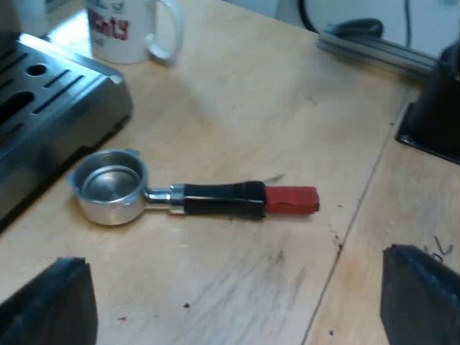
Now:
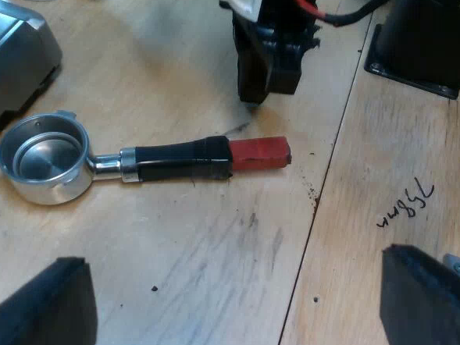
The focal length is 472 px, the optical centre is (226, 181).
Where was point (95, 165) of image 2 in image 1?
[149, 195]
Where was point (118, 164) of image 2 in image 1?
[168, 196]
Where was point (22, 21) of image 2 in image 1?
[105, 76]
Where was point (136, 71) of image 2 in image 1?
[191, 125]
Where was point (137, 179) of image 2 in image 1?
[182, 211]
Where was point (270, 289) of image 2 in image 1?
[290, 319]
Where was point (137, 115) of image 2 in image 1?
[188, 160]
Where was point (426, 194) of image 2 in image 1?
[444, 252]
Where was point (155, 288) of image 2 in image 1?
[186, 305]
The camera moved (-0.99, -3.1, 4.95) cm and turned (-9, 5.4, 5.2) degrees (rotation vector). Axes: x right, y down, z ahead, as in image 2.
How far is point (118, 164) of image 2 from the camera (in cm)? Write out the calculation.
Match in image 1: (168, 196)
Lens distortion: small
Without the rotation = (168, 196) rotated by (9, -5.4, -5.2) degrees = (120, 129)
Disparity in y = 129 - 164 = -35 px
Pixels from centre = 129 - 181 = -52 px
Depth = (focal length * move down - pixels from centre * move ahead) / disparity = (472 * (-3.1) - (-52) * 4.95) / (-35) = (-1463.2 - (-257.4)) / (-35) = -1205.8 / (-35) = 34.5 cm
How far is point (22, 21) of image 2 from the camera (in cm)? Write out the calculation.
Match in image 1: (105, 76)
Lens distortion: small
Without the rotation = (105, 76) rotated by (9, -5.4, -5.2) degrees = (36, 5)
Disparity in y = 5 - 21 = -16 px
Pixels from centre = 5 - 181 = -176 px
Depth = (focal length * move down - pixels from centre * move ahead) / disparity = (472 * (-3.1) - (-176) * 4.95) / (-16) = (-1463.2 - (-871.2)) / (-16) = -592 / (-16) = 37.0 cm
